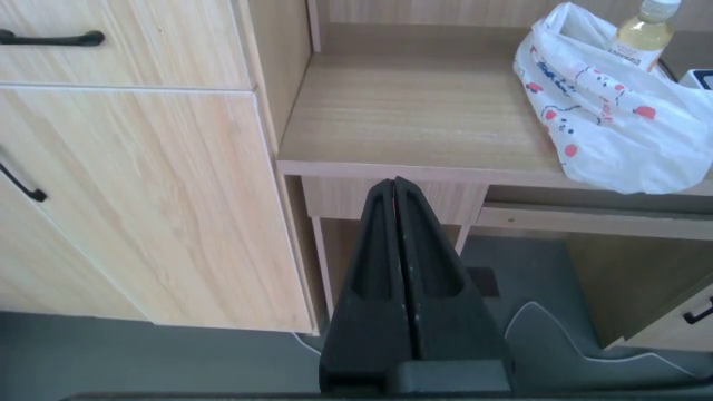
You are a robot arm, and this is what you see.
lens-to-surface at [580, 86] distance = 510 mm
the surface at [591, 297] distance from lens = 1032 mm
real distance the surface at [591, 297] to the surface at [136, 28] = 1162 mm
